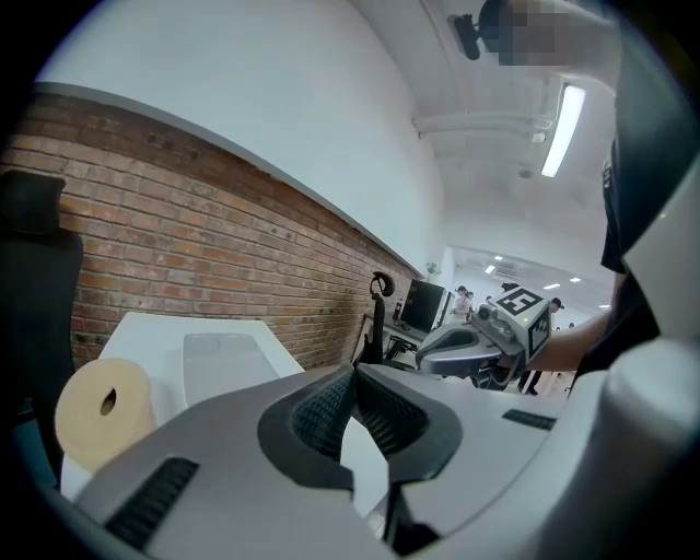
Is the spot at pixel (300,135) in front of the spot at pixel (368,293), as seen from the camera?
Yep.
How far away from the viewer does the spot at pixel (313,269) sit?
~3.4 feet.
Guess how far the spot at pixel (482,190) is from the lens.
~7.7 feet.
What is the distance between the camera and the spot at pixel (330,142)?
~2.3 feet.
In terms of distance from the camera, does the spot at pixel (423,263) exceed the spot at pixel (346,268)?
Yep.
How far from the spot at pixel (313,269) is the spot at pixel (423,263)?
~6.3 feet.
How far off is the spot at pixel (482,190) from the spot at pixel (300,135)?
~10.9 feet.
